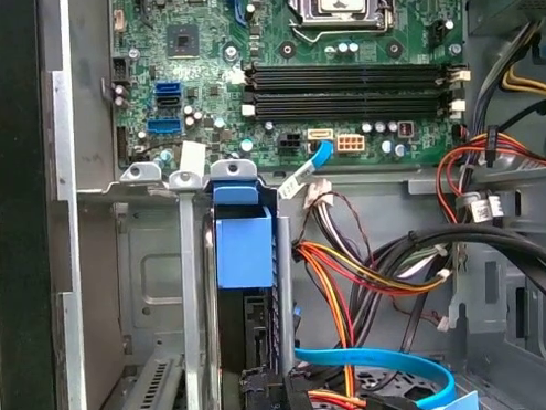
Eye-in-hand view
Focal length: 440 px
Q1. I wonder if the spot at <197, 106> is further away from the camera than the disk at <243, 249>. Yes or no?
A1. yes

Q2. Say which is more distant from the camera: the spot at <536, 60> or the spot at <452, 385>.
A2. the spot at <536, 60>

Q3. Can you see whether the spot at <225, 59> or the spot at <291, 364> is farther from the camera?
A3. the spot at <225, 59>

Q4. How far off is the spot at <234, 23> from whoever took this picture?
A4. approximately 0.308 meters

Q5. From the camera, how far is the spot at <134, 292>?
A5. approximately 0.310 meters

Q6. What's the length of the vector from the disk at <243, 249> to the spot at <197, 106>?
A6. approximately 0.167 meters

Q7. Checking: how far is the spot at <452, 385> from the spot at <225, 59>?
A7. approximately 0.246 meters

